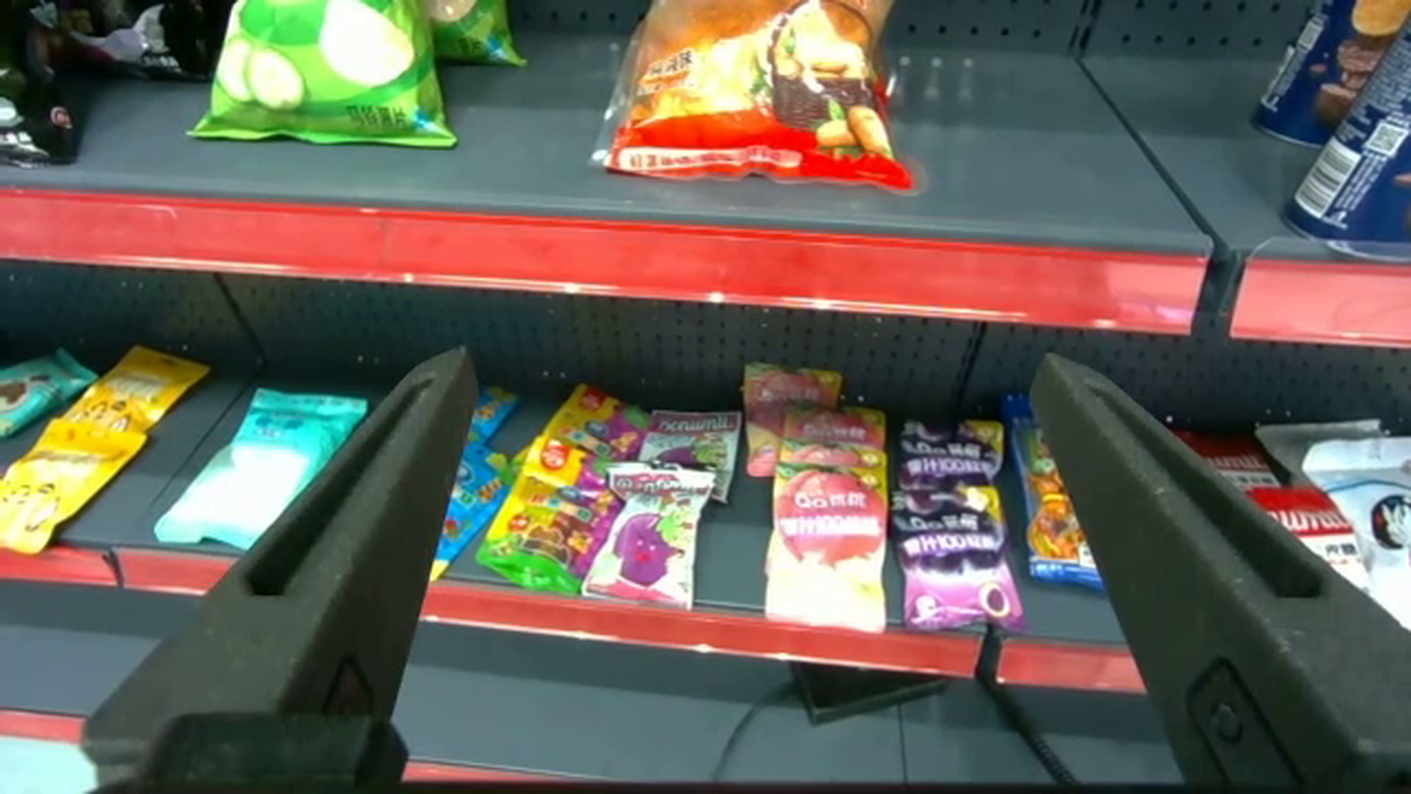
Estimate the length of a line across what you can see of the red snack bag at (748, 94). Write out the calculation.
Physical size ≈ 15.5 cm
Edges: (620, 94), (885, 94)
Size in the image = 885 - 620 = 265 px
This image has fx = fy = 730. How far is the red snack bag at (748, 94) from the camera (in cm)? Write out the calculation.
Depth = focal length · physical size / size in the image = 730 · 15.5 / 265 = 42.7 cm
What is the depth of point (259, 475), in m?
0.76
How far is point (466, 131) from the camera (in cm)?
47.1
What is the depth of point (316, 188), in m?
0.41
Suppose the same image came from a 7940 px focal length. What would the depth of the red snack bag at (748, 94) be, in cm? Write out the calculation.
Depth = focal length · physical size / size in the image = 7940 · 15.5 / 265 = 464.4 cm
